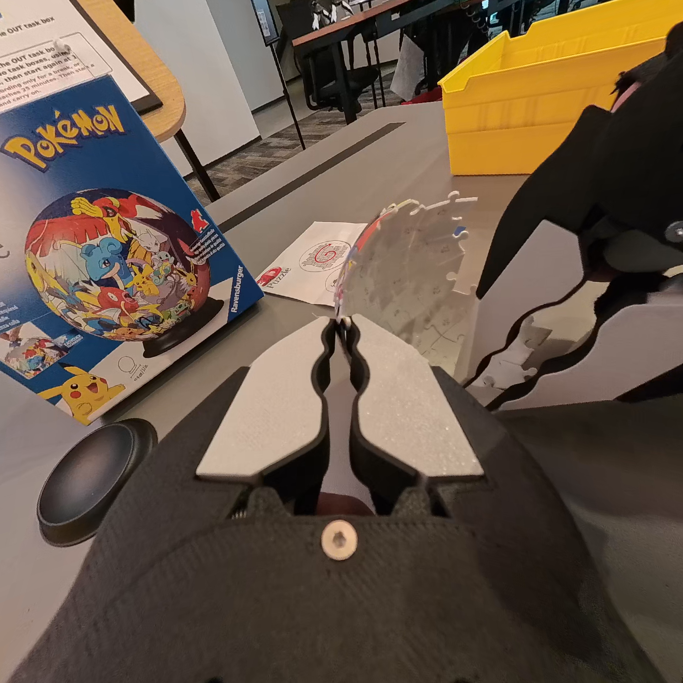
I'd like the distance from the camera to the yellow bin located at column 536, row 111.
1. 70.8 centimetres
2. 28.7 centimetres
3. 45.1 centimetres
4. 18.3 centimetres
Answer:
2. 28.7 centimetres
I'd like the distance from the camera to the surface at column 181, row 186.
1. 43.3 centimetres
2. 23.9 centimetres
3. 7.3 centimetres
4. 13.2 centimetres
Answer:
2. 23.9 centimetres
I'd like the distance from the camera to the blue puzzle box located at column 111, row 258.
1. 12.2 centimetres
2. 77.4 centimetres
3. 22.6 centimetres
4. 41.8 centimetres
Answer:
3. 22.6 centimetres
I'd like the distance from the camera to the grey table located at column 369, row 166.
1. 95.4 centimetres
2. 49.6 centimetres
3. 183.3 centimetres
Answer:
2. 49.6 centimetres
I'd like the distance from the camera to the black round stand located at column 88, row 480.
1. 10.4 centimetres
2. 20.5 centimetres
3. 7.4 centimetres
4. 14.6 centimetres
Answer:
2. 20.5 centimetres
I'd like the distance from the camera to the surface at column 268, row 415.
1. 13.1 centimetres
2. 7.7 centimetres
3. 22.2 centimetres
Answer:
2. 7.7 centimetres
